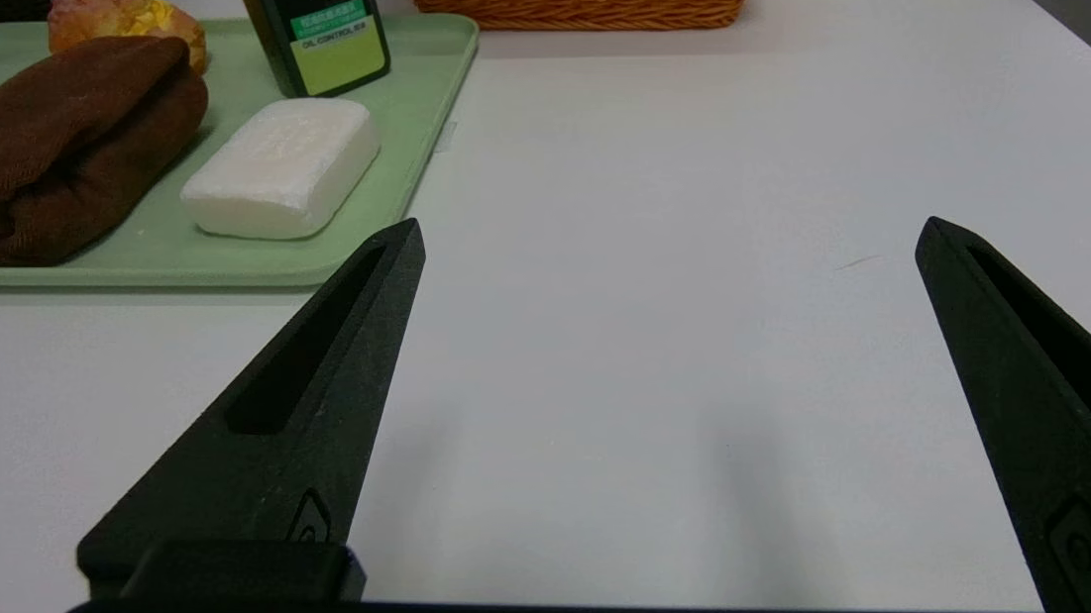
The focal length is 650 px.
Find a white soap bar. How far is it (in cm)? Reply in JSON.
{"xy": [271, 189], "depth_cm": 26.9}
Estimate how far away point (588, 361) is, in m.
0.234
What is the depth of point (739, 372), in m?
0.229
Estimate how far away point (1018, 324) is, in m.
0.087
